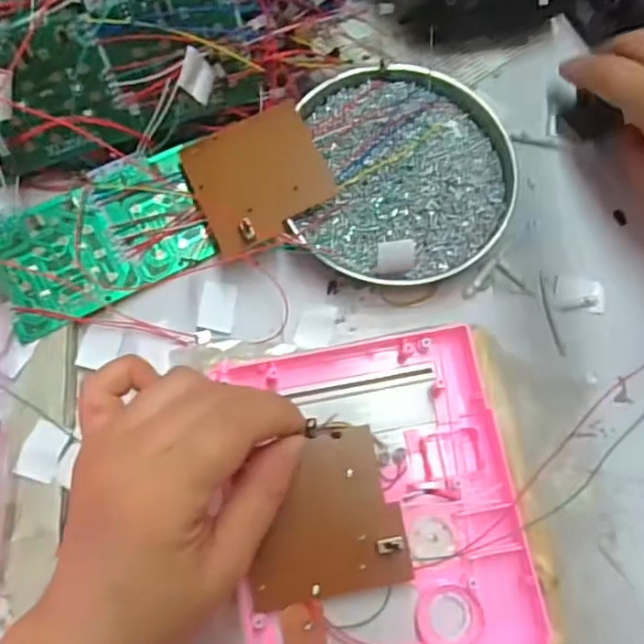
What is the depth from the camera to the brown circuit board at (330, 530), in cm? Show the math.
Opposite edges: (319, 432), (356, 593)
Actual span across the view ~ 7.7 cm
Span in pixels = sqrt((356 - 319)**2 + (593 - 432)**2) = 165 px
Focal length ~ 620 px
Distance from the camera = focal length * actual span / span in pixels = 620 * 7.7 / 165 = 28.9 cm
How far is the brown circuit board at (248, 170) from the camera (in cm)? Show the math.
Opposite edges: (197, 206), (319, 151)
Actual span across the view ~ 7.6 cm
Span in pixels = sqrt((319 - 197)**2 + (206 - 151)**2) = 134 px
Distance from the camera = focal length * actual span / span in pixels = 620 * 7.6 / 134 = 35.2 cm
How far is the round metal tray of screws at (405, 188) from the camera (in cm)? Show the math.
Opposite edges: (292, 221), (510, 221)
Actual span across the view ~ 12.5 cm
Span in pixels = 510 - 292 = 218 px
Distance from the camera = focal length * actual span / span in pixels = 620 * 12.5 / 218 = 35.6 cm
